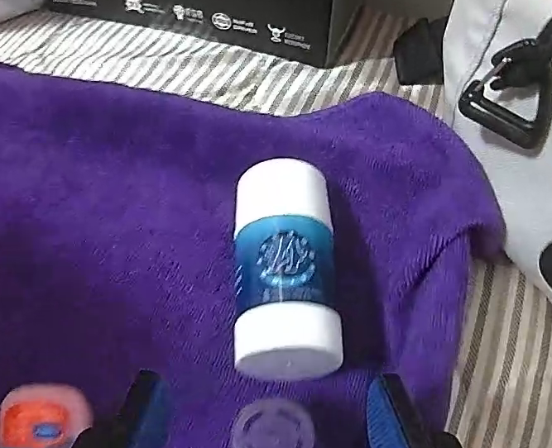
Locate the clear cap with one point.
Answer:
[273, 438]

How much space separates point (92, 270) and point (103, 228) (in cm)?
2.2

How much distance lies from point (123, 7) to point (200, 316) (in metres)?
0.221

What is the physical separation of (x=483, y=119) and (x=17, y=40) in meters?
0.307

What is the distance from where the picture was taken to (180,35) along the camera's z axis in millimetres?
307

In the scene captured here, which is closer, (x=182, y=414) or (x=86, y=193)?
(x=182, y=414)

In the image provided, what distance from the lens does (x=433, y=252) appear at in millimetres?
177

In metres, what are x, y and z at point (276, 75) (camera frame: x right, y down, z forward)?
(0.001, -0.086, 0.285)

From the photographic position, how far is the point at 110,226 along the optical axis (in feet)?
0.704

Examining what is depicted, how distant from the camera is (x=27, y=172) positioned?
23.2cm

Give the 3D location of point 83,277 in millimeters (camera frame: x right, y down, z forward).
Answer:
(-80, 22, 200)

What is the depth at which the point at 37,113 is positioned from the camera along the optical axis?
232mm

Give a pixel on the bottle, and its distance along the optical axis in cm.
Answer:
(287, 273), 16.4 cm

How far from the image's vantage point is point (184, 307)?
194mm

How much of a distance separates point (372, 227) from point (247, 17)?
0.153m

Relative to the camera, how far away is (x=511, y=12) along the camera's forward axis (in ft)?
0.505

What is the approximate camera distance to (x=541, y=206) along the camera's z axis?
0.169m

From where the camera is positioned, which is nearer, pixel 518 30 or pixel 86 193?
pixel 518 30

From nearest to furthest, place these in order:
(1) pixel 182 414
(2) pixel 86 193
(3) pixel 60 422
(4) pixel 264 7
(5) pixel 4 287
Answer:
(3) pixel 60 422 → (1) pixel 182 414 → (5) pixel 4 287 → (2) pixel 86 193 → (4) pixel 264 7

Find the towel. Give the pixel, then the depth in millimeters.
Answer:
(60,231), 213 millimeters
